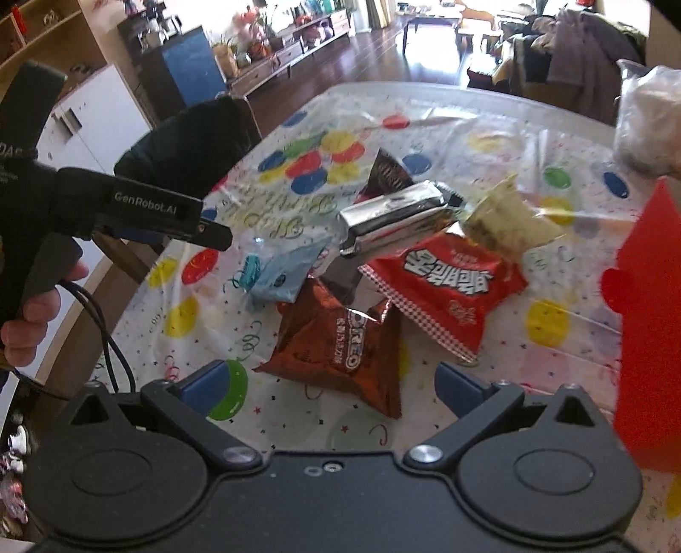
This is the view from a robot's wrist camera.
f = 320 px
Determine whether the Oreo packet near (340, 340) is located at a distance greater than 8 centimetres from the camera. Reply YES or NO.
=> YES
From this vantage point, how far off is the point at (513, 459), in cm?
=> 5.0 centimetres
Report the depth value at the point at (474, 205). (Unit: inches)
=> 11.7 inches
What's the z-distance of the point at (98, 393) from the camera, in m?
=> 0.067 metres
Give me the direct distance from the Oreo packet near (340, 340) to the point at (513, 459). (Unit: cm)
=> 15.1 centimetres
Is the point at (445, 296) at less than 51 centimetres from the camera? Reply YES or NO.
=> YES
